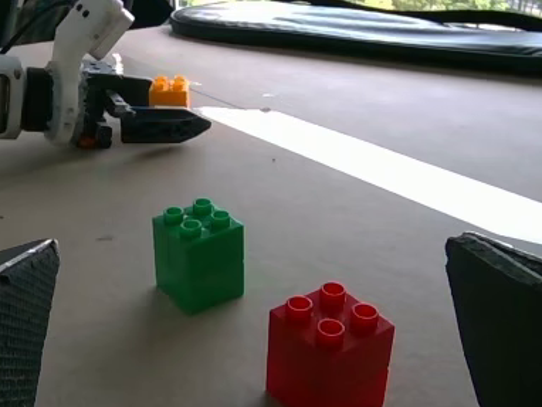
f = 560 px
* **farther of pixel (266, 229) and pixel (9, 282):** pixel (266, 229)
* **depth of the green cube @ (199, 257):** 24.4 cm
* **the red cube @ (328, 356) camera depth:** 18.1 cm
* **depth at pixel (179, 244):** 24.1 cm
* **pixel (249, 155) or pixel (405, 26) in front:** pixel (249, 155)
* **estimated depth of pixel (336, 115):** 50.7 cm
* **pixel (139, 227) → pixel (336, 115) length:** 25.0 cm
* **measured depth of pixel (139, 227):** 31.6 cm
